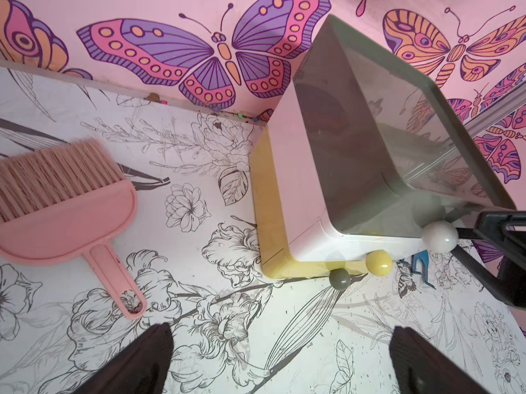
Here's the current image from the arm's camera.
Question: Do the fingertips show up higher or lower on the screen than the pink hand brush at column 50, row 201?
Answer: In the image, the fingertips appear lower than the pink hand brush at column 50, row 201.

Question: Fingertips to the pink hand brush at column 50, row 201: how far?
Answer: About 270 mm from the pink hand brush at column 50, row 201.

